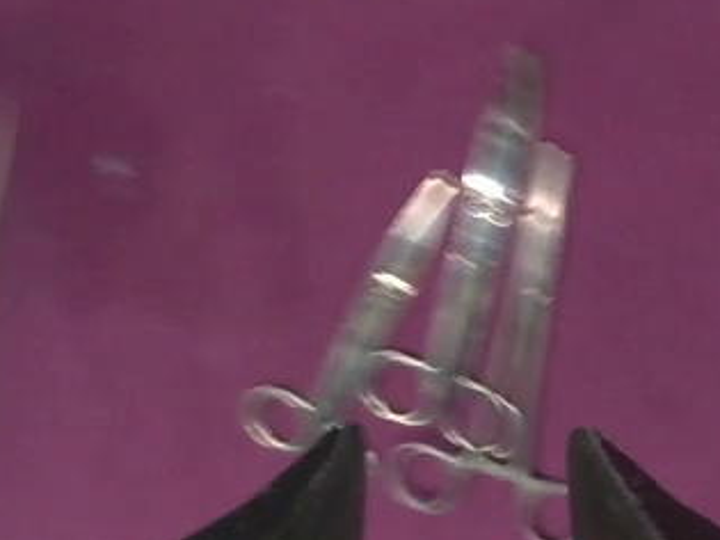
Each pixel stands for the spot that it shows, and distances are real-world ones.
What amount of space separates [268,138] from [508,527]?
15.4 cm

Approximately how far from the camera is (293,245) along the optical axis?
0.295 m

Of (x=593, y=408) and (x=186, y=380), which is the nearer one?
(x=593, y=408)

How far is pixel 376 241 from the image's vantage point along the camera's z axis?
28.0 centimetres

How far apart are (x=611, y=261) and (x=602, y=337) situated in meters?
0.025

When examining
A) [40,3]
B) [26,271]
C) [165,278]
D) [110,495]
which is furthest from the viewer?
[110,495]

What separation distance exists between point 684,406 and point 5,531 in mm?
344

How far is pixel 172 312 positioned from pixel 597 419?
0.156 metres

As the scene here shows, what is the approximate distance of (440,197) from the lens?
0.263 meters

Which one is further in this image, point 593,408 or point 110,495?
point 110,495

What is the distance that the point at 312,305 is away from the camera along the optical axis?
0.991 feet

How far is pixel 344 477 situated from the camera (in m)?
0.118

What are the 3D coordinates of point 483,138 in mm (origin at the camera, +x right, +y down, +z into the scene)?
(34, -36, 249)

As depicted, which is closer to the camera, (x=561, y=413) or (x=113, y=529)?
(x=561, y=413)

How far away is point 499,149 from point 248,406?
14.5 cm

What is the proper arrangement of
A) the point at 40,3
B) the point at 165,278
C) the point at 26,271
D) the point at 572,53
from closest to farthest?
1. the point at 572,53
2. the point at 40,3
3. the point at 165,278
4. the point at 26,271

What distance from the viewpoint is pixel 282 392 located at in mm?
325

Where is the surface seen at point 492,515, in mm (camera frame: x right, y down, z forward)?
(46, 86, 308)

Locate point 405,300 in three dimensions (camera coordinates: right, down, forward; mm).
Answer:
(15, 10, 284)

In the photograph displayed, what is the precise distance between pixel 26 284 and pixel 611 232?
0.751 feet

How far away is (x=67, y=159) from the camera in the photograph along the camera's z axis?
1.057ft

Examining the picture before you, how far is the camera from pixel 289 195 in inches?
11.29

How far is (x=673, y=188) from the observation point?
0.230 meters
